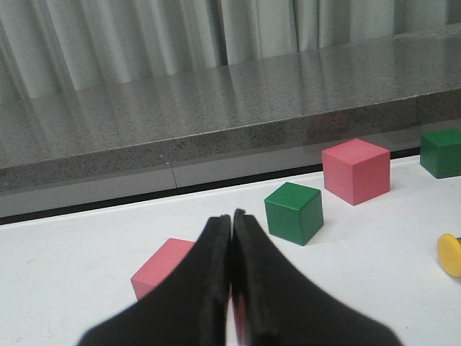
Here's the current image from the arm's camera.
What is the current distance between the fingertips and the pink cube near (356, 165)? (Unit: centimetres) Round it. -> Roughly 35 cm.
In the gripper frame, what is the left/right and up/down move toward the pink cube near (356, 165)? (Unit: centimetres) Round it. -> 16 cm right, then 9 cm down.
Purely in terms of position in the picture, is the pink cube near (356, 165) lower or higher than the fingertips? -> Higher.
